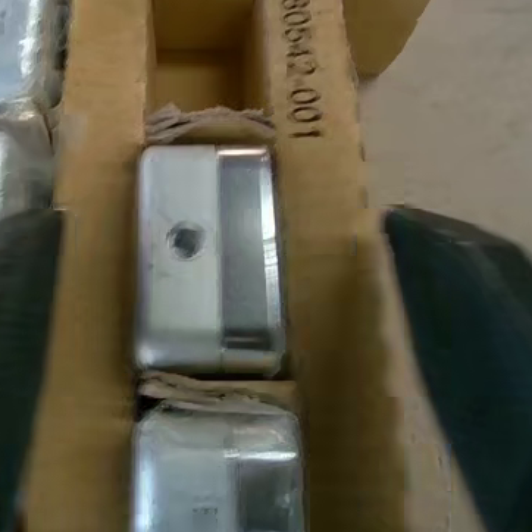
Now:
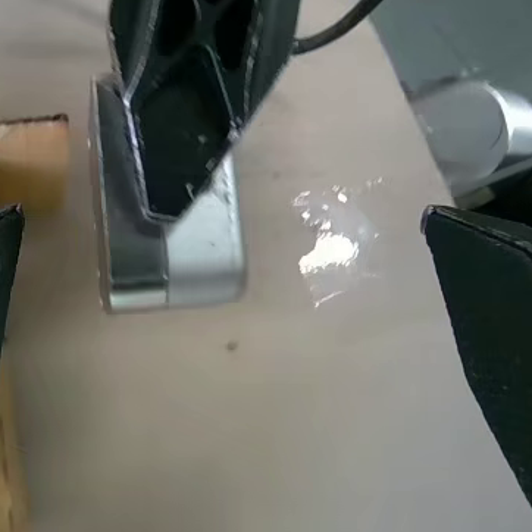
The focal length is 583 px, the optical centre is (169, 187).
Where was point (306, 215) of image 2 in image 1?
out of view
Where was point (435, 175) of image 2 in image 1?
out of view
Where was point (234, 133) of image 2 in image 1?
moved
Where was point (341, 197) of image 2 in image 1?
out of view
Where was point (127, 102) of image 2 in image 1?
moved
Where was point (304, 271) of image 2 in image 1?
out of view
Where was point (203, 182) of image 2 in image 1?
moved
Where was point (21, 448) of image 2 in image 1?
hidden
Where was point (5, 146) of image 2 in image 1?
out of view
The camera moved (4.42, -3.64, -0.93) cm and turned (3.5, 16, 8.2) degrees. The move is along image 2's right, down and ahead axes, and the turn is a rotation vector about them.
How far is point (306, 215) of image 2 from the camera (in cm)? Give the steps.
Same point in image 1: out of view, so can't triangulate
Estimated depth ≈ 20.5 cm
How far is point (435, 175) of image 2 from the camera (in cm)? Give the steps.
Same point in image 1: out of view, so can't triangulate
Estimated depth ≈ 22.4 cm
